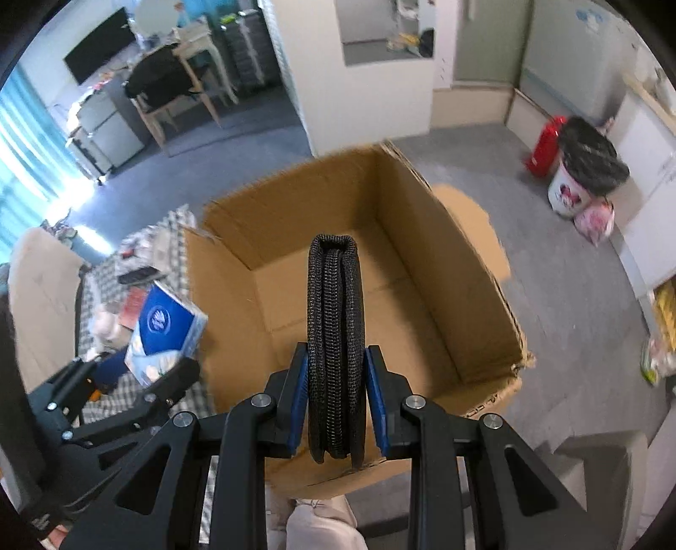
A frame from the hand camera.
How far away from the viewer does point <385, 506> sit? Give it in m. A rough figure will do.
0.57
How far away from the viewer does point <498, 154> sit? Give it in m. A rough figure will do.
1.03
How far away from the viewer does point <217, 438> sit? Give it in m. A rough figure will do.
0.06
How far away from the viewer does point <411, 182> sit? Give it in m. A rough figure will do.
0.25
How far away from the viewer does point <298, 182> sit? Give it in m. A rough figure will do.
0.28
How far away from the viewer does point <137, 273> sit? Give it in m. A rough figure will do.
0.33
